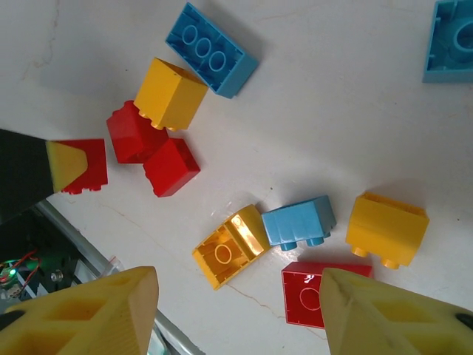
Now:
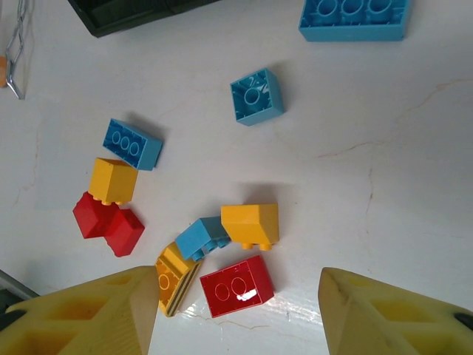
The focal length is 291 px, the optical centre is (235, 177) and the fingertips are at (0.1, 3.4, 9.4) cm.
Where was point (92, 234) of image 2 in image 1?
[129, 159]
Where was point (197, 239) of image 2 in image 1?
[299, 229]
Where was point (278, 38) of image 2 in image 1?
out of view
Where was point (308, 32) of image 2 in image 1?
out of view
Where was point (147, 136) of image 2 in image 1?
[240, 47]
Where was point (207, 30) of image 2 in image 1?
out of view
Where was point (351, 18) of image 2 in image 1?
out of view
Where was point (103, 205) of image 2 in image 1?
[153, 127]
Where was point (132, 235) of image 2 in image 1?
[182, 175]
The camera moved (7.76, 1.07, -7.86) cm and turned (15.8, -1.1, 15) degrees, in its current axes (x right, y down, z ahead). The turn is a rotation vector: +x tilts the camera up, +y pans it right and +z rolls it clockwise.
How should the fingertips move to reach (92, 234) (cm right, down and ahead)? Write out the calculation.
Same point in image 1: (129, 159)
Lens distortion: small
Corrected for the turn = (129, 159) rotated by (-15.8, 1.1, -15) degrees = (141, 268)
Parallax in x = 141 - 92 = 49 px
Pixels from centre = 141 - 235 = -94 px
Depth = (focal length · move right - pixels from centre · move ahead) / parallax = (291 · 7.76 - (-94) · (-7.86)) / 49 = (2258.16 - 738.84) / 49 = 1519.32 / 49 = 31.0 cm
Right of the camera ≈ -15.4 cm
Down from the camera ≈ 6.1 cm
Offset = (right, down, depth) - fingertips = (-15.4, 6.1, 31.0) - (0.1, 3.4, 9.4) = (-15.5, 2.7, 21.6) cm
Would the fingertips close on that exact spot? no
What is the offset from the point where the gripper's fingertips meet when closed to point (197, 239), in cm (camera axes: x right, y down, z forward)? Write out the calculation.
Same point in image 1: (299, 229)
Lens distortion: small
Corrected for the turn = (299, 229) rotated by (-15.8, 1.1, -15) degrees = (334, 296)
Parallax in x = 334 - 197 = 137 px
Pixels from centre = 334 - 235 = 99 px
Depth = (focal length · move right - pixels from centre · move ahead) / parallax = (291 · 7.76 - 99 · (-7.86)) / 137 = (2258.16 - (-778.14)) / 137 = 3036.3 / 137 = 22.2 cm
Right of the camera = (x - centre x) · depth / focal length = (197 - 235) · 22.2 / 291 = -2.9 cm
Down from the camera = (y - centre y) · depth / focal length = (239 - 177) · 22.2 / 291 = 4.7 cm
Offset = (right, down, depth) - fingertips = (-2.9, 4.7, 22.2) - (0.1, 3.4, 9.4) = (-3.0, 1.3, 12.8) cm
Would the fingertips close on that exact spot? no
